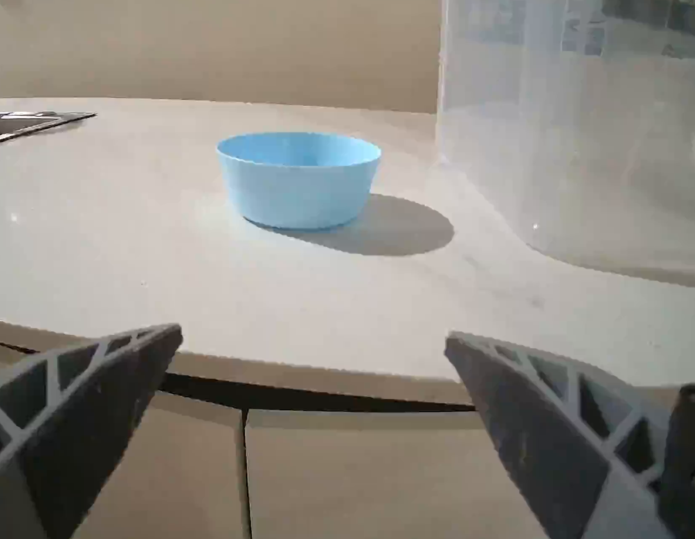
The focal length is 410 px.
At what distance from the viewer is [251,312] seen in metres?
0.186

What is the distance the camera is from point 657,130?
0.687 ft

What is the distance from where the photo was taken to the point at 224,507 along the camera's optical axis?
174 millimetres

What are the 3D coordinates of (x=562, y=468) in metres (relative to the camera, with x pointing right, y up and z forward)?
(0.039, -0.036, 0.073)

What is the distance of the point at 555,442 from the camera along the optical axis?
75 mm

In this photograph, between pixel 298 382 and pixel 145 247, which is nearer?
pixel 298 382

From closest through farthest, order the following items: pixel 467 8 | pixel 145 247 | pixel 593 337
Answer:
pixel 593 337
pixel 145 247
pixel 467 8

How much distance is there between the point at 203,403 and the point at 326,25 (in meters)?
1.099

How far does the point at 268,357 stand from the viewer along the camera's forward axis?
0.160m

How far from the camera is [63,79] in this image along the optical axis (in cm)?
101.9

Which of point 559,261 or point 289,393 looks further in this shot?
point 559,261

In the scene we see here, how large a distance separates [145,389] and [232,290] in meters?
0.108

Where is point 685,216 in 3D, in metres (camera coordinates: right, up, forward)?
(0.210, 0.029, 0.235)

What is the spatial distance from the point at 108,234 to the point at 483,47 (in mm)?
326

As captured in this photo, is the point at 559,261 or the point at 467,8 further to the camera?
the point at 467,8

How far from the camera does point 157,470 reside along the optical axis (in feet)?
0.553

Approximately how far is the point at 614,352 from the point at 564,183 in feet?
0.345

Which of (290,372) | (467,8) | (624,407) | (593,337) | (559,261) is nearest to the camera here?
(624,407)

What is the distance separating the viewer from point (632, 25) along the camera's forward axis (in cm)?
18.2

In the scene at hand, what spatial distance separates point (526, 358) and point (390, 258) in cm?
15.6

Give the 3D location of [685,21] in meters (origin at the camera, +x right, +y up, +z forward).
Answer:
(0.181, 0.124, 0.177)

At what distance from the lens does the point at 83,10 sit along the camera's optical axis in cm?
93.3

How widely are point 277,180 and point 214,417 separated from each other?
138 millimetres
